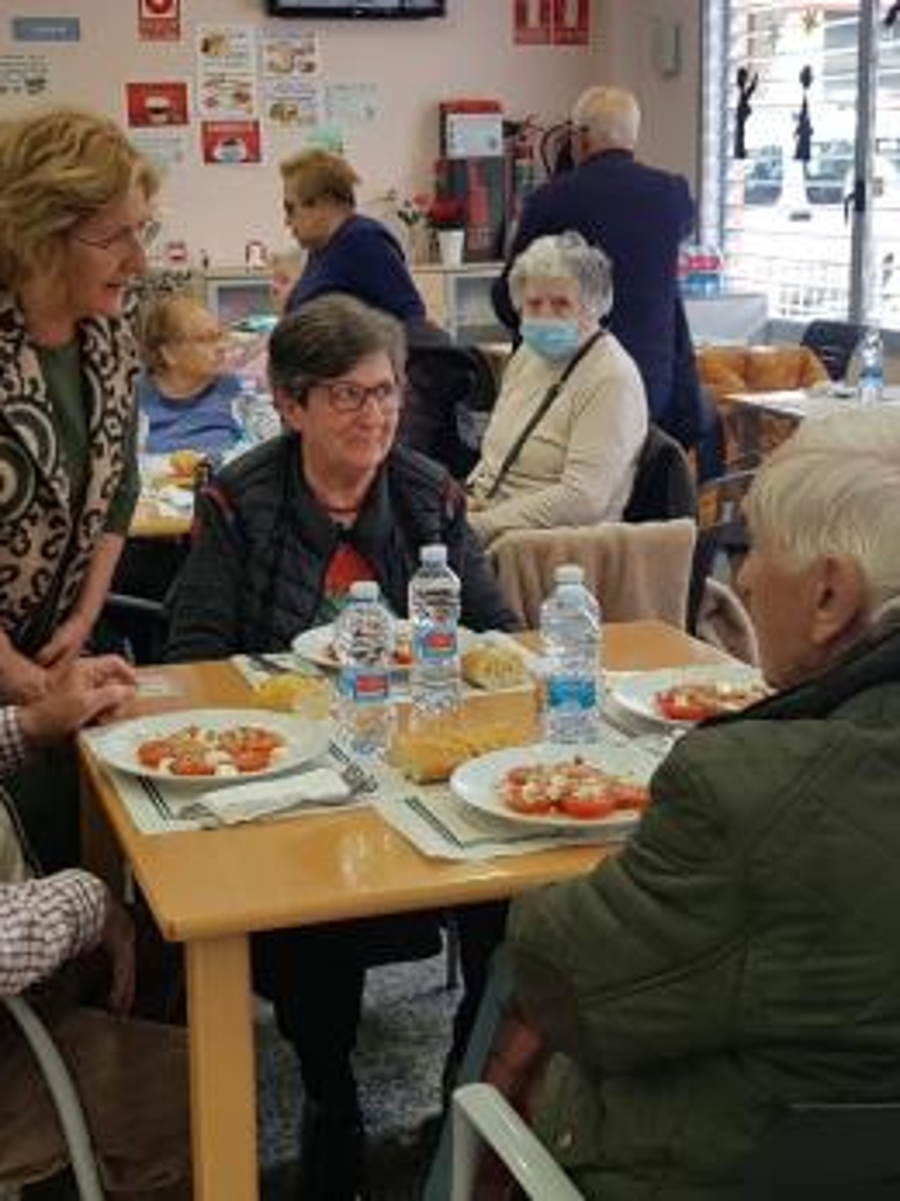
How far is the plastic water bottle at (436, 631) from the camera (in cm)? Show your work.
Edges: (431, 544), (435, 720)
Real span ≈ 22.3 cm
Span in the image = √((435 − 431)² + (720 − 544)²) = 176 px
Focal length ≈ 1850 px
Depth = focal length × real span / span in the image = 1850 × 22.3 / 176 = 234.4 cm
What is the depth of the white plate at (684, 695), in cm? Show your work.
Edges: (604, 706), (765, 691)
Real span ≈ 20.5 cm
Span in the image = √((765 − 604)² + (706 − 691)²) = 162 px
Depth = focal length × real span / span in the image = 1850 × 20.5 / 162 = 234.1 cm
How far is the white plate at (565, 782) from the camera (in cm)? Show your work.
Edges: (448, 788), (648, 788)
Real span ≈ 21.5 cm
Span in the image = 648 − 448 = 200 px
Depth = focal length × real span / span in the image = 1850 × 21.5 / 200 = 198.9 cm
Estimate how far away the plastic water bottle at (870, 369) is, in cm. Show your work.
Edges: (870, 327), (870, 402)
Real span ≈ 24.0 cm
Span in the image = 402 − 327 = 75 px
Depth = focal length × real span / span in the image = 1850 × 24.0 / 75 = 592.0 cm
